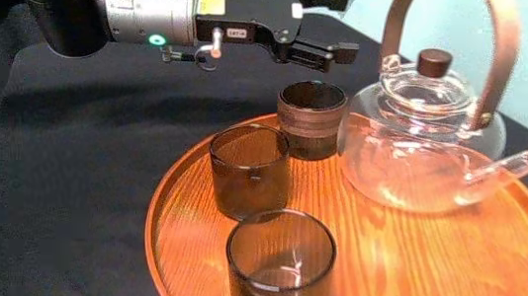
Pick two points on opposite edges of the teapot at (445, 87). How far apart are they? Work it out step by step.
True size ≈ 13.0 cm
Endpoints: (350, 102), (509, 77)
Size in pixels = √((509 - 350)² + (102 - 77)²) = 161 px
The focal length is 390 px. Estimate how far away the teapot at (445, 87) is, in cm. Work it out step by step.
Distance from the camera = focal length × true size / size in pixels = 390 × 13.0 / 161 = 31.5 cm
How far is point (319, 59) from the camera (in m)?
0.34
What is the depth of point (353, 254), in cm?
30.3
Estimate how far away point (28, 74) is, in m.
0.58
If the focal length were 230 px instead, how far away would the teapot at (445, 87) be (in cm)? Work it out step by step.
Distance from the camera = focal length × true size / size in pixels = 230 × 13.0 / 161 = 18.6 cm
